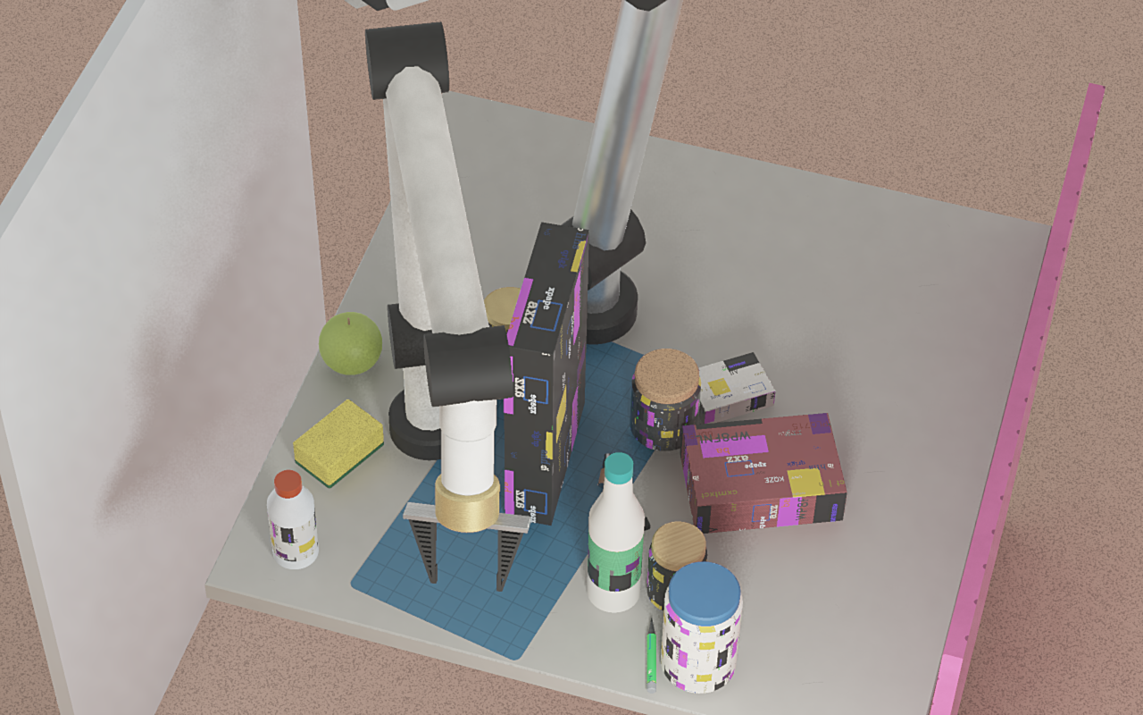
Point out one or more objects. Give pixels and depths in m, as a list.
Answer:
- bottle (615, 540): 2.826 m
- jar (664, 398): 3.001 m

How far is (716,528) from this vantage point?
2996 millimetres

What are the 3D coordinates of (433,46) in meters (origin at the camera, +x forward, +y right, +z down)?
(2.719, -0.143, -0.321)

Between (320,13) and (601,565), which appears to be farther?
(320,13)

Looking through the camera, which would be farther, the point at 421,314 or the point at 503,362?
the point at 421,314

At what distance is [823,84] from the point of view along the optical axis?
14.339 ft

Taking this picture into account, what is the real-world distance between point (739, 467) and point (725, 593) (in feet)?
0.827

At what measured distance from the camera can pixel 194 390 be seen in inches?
134.00

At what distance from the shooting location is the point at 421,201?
266.0 centimetres

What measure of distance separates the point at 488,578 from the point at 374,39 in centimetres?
63.4

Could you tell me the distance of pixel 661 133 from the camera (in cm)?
429.1

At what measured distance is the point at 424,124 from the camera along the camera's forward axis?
2.691 meters

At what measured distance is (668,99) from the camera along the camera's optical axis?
4.343 metres

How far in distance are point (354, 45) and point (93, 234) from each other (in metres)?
1.543

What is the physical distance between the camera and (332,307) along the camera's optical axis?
4039mm

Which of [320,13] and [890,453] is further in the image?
[320,13]

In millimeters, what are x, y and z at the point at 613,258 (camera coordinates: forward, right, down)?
(3090, 50, -116)

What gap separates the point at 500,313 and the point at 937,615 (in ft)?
1.992
